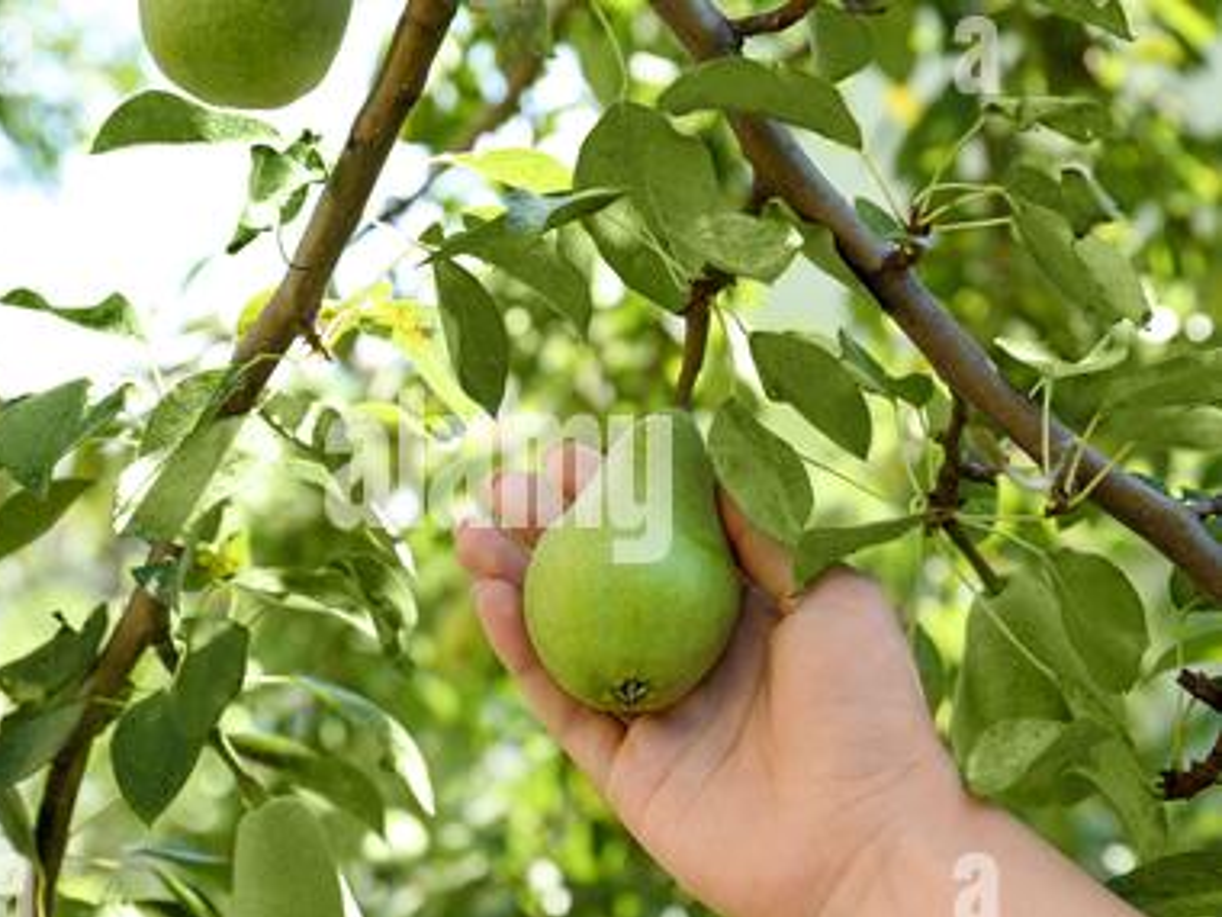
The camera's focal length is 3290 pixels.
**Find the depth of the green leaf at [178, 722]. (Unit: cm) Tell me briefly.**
Maybe 97.8 centimeters.

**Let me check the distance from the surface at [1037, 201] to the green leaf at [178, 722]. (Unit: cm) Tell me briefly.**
29.6 centimeters

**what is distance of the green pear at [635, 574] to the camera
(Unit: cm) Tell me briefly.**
The camera is 93.0 centimeters from the green pear at [635, 574].

